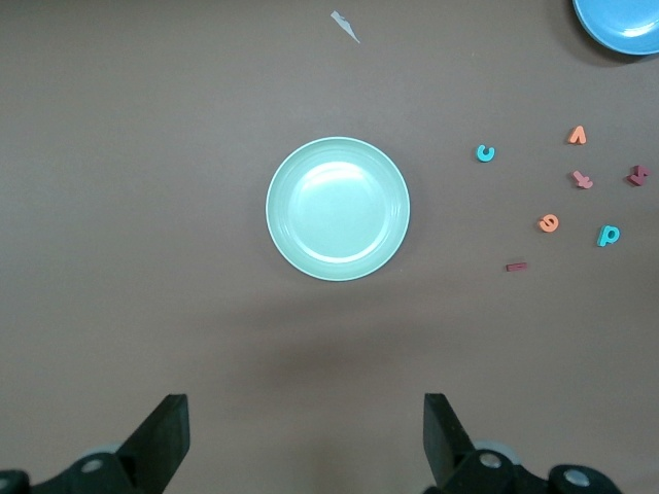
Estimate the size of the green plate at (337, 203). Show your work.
Physical size ≈ 19.7 cm
Edge pixels: (337, 137), (337, 280)
Apparent size = 280 - 137 = 143 px
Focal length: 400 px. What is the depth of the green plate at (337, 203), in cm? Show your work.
Depth = focal length · physical size / apparent size = 400 · 19.7 / 143 = 55.1 cm
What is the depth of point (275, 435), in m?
0.611
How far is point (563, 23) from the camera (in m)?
0.548
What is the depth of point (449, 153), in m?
0.567
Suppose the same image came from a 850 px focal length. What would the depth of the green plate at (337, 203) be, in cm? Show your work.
Depth = focal length · physical size / apparent size = 850 · 19.7 / 143 = 117.1 cm
